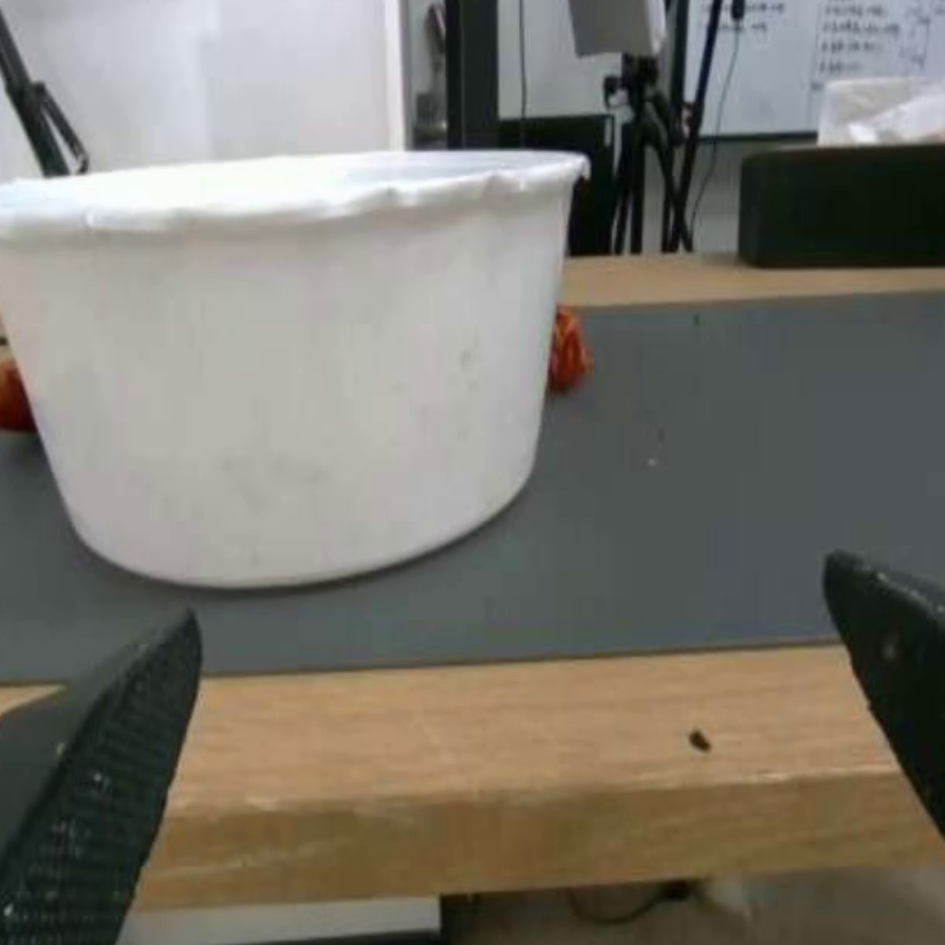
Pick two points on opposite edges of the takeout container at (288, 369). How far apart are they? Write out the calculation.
Real size ≈ 17.4 cm
Edge pixels: (27, 389), (548, 350)
Apparent size = sqrt((548 - 27)^2 + (389 - 350)^2) = 522 px
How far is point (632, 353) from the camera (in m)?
0.447
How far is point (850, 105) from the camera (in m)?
0.670
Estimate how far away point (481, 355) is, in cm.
23.2
